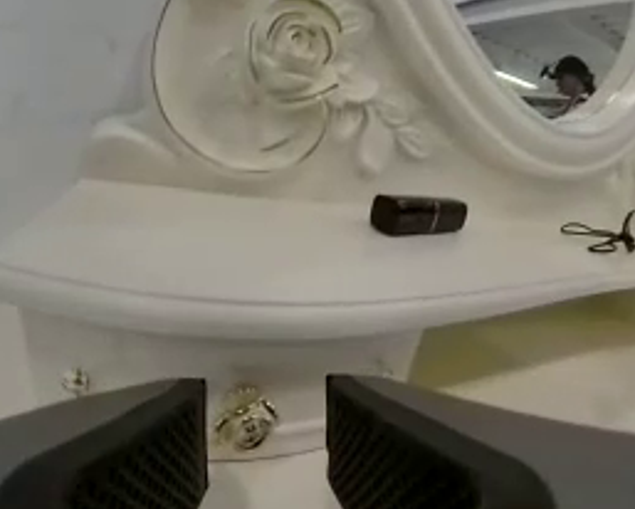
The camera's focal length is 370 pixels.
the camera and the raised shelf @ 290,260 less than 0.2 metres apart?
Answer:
yes
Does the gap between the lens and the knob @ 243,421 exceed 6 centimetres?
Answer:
yes
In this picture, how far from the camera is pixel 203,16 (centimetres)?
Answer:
18.0 centimetres
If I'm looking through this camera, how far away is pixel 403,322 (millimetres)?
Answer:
138 millimetres
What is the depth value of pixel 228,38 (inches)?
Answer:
7.5 inches
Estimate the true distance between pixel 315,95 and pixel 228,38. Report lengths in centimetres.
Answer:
6.2 centimetres
